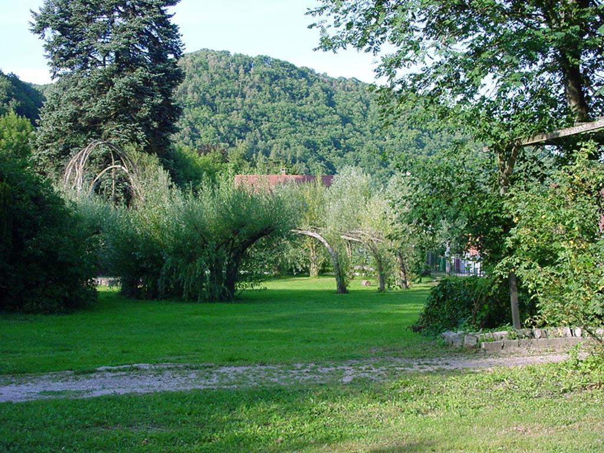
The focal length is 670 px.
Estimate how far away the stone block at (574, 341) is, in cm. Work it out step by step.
Edge pixels: (565, 341), (583, 338)
True size ≈ 33.9 cm
Apparent size = √((583 − 565)² + (341 − 338)²) = 18 px
Distance from the camera = focal length × true size / apparent size = 670 × 33.9 / 18 = 1261.8 cm
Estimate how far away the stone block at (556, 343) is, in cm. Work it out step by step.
Edge pixels: (547, 342), (566, 342)
True size ≈ 33.5 cm
Apparent size = 566 − 547 = 19 px
Distance from the camera = focal length × true size / apparent size = 670 × 33.5 / 19 = 1181.3 cm
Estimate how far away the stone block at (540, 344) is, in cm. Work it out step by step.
Edge pixels: (531, 343), (549, 342)
True size ≈ 32.2 cm
Apparent size = √((549 − 531)² + (343 − 342)²) = 18 px
Distance from the camera = focal length × true size / apparent size = 670 × 32.2 / 18 = 1198.6 cm
